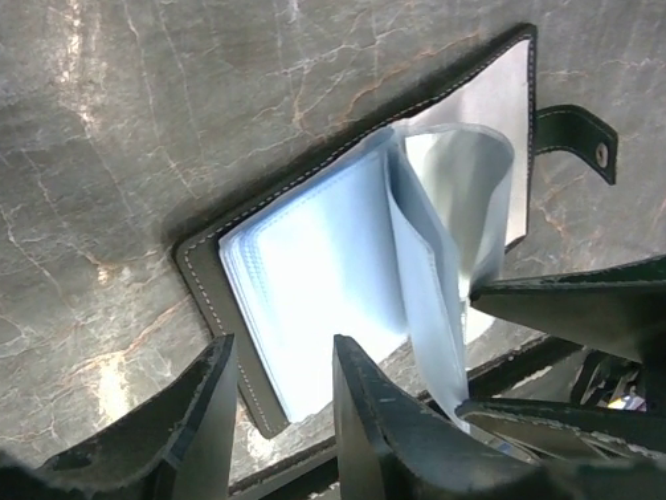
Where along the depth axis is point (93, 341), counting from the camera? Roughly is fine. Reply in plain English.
The estimated depth of point (93, 341) from the camera is 16 cm.

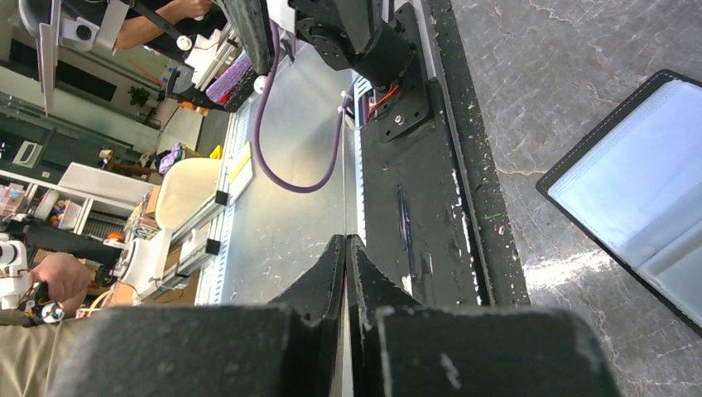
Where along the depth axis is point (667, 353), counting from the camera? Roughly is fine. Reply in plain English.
The estimated depth of point (667, 353) from the camera is 19 cm.

